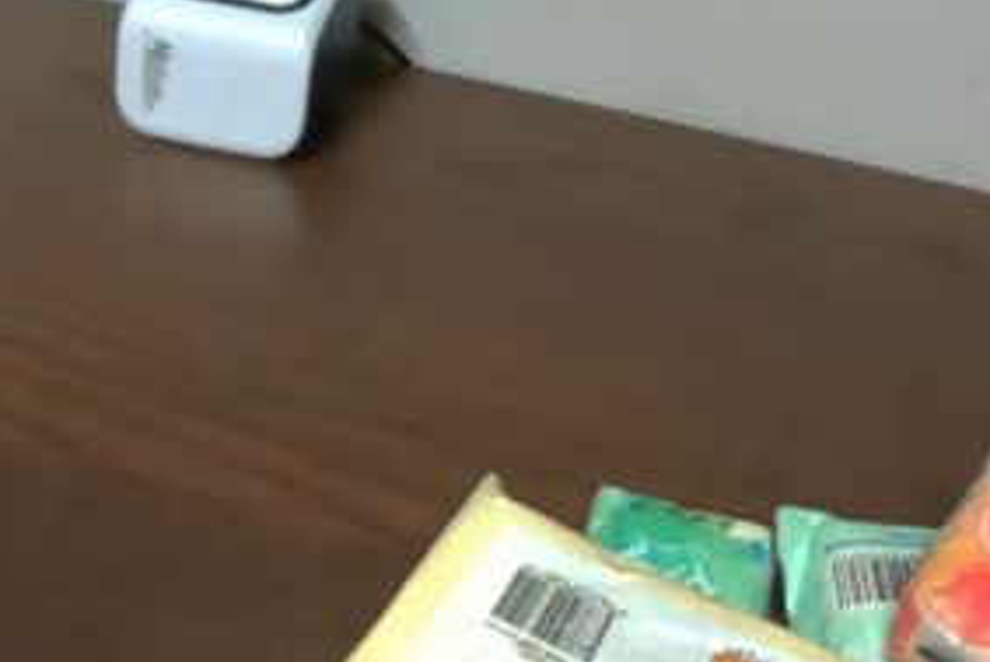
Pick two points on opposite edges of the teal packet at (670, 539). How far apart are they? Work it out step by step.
True size ≈ 4.9 cm
Edges: (593, 514), (773, 574)
Apparent size = √((773 − 593)² + (574 − 514)²) = 190 px
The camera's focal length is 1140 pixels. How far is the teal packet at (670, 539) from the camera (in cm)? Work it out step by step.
Depth = focal length × true size ÷ apparent size = 1140 × 4.9 ÷ 190 = 29.4 cm
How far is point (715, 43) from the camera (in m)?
0.59
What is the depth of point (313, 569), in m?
0.32
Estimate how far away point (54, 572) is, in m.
0.30
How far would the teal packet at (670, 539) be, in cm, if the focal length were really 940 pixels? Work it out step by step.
Depth = focal length × true size ÷ apparent size = 940 × 4.9 ÷ 190 = 24.2 cm
